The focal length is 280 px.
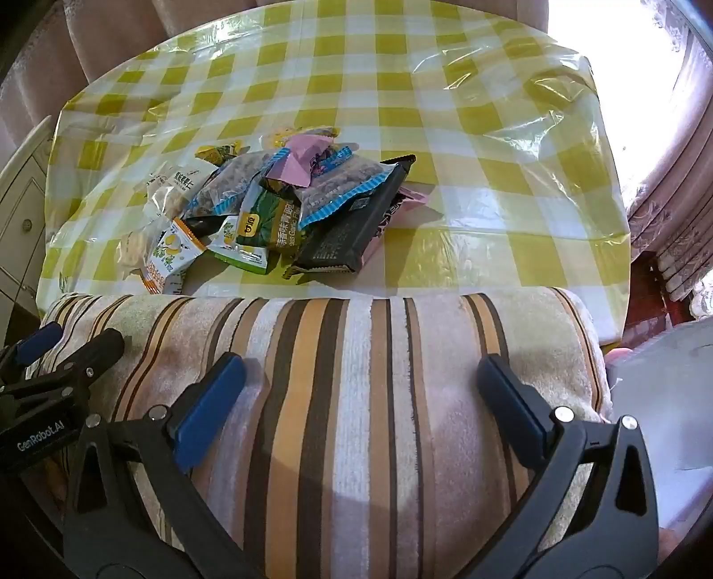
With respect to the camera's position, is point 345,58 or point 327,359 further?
point 345,58

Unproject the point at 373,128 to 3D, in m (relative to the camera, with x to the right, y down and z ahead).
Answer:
(0.015, -0.186, 0.300)

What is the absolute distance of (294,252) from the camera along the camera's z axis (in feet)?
0.678

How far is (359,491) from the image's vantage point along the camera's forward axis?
0.082 metres

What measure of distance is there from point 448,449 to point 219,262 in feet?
0.693

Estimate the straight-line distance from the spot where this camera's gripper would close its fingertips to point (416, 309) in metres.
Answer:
0.036

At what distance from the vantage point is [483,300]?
0.136 metres

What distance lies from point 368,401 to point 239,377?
0.057 metres

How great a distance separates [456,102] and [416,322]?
1.172 feet

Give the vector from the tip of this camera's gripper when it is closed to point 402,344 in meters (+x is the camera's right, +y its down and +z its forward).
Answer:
(0.018, -0.007, -0.006)

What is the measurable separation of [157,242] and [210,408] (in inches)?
7.57

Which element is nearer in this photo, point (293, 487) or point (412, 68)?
point (293, 487)

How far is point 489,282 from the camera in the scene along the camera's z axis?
0.660 feet

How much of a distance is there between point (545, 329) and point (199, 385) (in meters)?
0.162

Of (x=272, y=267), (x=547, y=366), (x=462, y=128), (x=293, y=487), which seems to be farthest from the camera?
(x=462, y=128)

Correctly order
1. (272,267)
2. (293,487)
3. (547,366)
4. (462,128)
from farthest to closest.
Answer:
(462,128) > (272,267) > (547,366) > (293,487)

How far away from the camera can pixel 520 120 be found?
0.874 ft

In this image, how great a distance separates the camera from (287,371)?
11.6 centimetres

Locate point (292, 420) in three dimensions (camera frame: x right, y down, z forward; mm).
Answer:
(-29, 59, 103)

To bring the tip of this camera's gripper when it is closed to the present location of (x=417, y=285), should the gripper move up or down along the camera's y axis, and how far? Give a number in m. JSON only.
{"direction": "up", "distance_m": 0.033}

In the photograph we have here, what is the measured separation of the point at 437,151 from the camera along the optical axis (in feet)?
0.913

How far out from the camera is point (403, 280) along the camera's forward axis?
0.203 metres

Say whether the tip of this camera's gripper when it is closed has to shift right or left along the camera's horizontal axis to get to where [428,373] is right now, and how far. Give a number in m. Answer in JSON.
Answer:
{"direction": "right", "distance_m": 0.028}

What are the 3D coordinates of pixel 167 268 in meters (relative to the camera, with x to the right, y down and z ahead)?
(-0.158, -0.010, 0.185)

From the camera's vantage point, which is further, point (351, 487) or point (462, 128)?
point (462, 128)

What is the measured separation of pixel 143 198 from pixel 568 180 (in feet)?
1.758

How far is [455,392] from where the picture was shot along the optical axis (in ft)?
0.347
